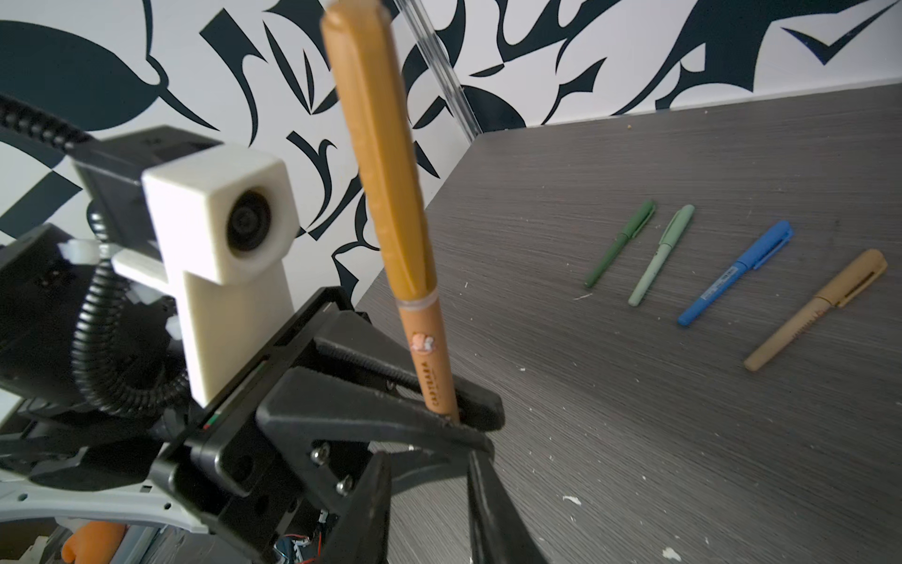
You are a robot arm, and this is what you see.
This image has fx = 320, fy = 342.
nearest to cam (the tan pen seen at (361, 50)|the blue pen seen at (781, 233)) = the tan pen
